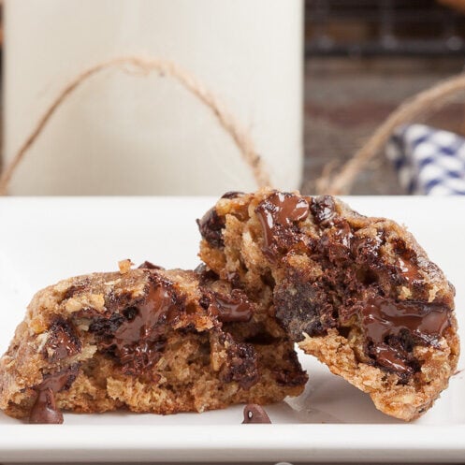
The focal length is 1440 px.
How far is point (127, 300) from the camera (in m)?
0.36
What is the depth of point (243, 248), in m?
0.38
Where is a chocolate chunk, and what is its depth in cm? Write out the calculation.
Position in the image: (400, 326)
Edge pixels: (368, 339), (448, 312)
Span in pixels = sqrt((448 - 368)**2 + (339 - 312)**2) = 84 px
Real span ~ 2.1 cm
Distance from the camera = focal length * real span / span in pixels = 1440 * 2.1 / 84 = 36.0 cm
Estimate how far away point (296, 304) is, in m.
0.37
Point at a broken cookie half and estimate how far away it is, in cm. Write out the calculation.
Position in the image: (342, 290)
Edge pixels: (221, 198), (451, 374)
Span in pixels = sqrt((451 - 221)**2 + (374 - 198)**2) = 290 px
Real span ~ 7.4 cm
Distance from the camera = focal length * real span / span in pixels = 1440 * 7.4 / 290 = 36.7 cm
